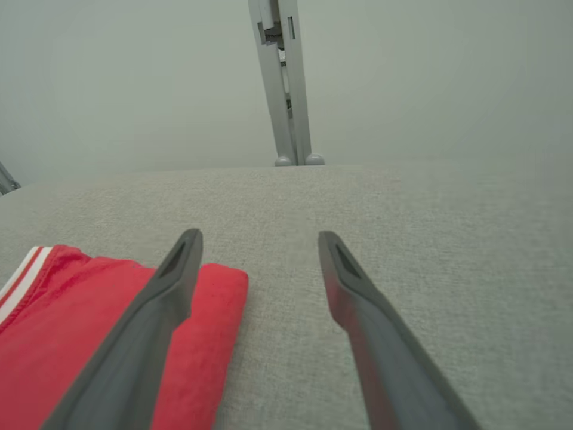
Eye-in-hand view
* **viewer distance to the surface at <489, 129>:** 0.565 m
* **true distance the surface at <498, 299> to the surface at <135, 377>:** 0.200 m
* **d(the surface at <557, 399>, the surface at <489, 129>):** 0.540 m
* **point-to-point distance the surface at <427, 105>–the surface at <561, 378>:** 0.507 m
